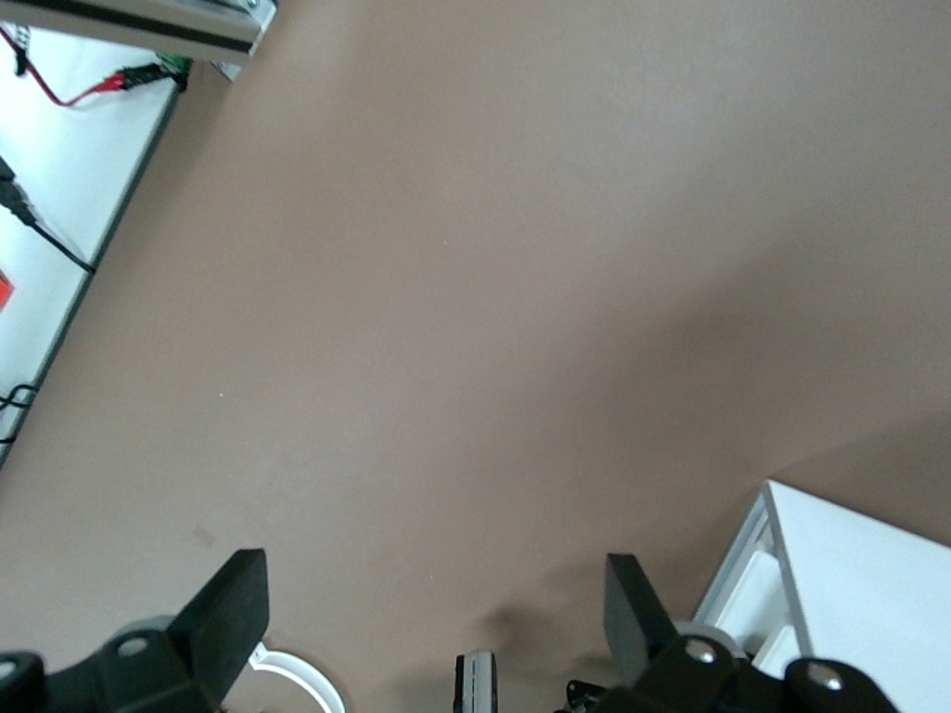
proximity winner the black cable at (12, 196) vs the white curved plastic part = the black cable
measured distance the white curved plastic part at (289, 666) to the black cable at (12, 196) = 64 cm
